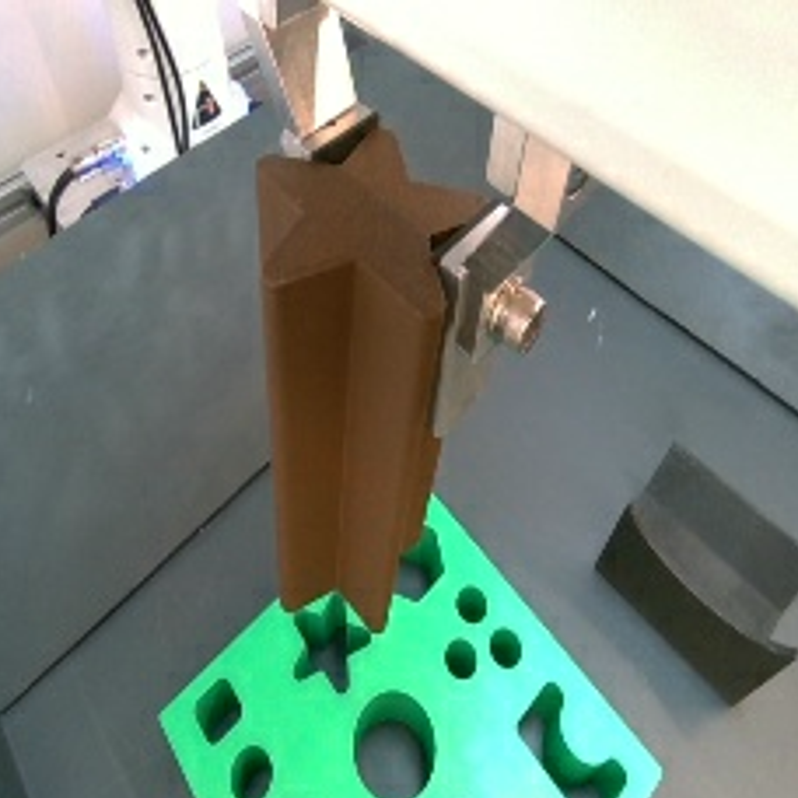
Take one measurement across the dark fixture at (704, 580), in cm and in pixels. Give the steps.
Real size ≈ 11.6 cm
Edge pixels: (655, 630), (766, 519)
Apparent size = sqrt((766 - 655)^2 + (630 - 519)^2) = 157 px
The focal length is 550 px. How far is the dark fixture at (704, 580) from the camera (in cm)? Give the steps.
Depth = focal length * real size / apparent size = 550 * 11.6 / 157 = 40.6 cm
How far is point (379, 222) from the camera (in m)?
0.12
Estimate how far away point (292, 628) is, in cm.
38.7
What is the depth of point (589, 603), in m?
0.44
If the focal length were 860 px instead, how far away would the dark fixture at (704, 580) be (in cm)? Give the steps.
Depth = focal length * real size / apparent size = 860 * 11.6 / 157 = 63.5 cm
